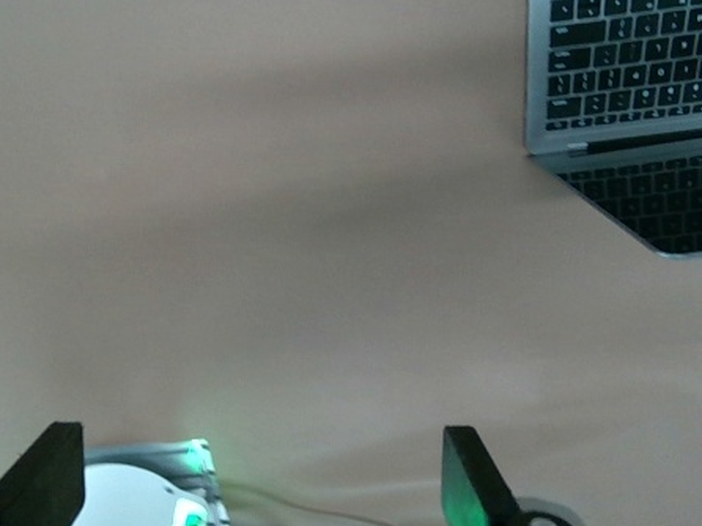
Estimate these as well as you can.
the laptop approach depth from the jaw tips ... 0.29 metres
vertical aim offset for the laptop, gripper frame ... 0.17 metres up
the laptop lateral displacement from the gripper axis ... 0.27 metres right
